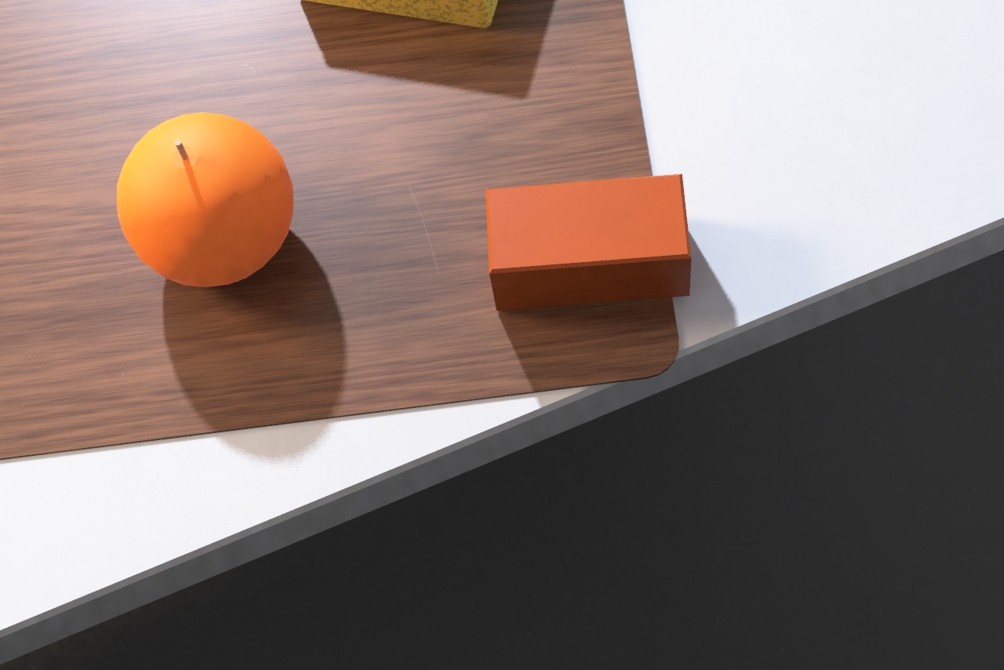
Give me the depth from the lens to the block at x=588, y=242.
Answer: 23.8 inches
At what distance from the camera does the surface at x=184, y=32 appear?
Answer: 27.8 inches
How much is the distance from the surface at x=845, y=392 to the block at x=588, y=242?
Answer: 35.6 inches
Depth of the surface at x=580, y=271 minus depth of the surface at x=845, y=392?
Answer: -33.7 inches
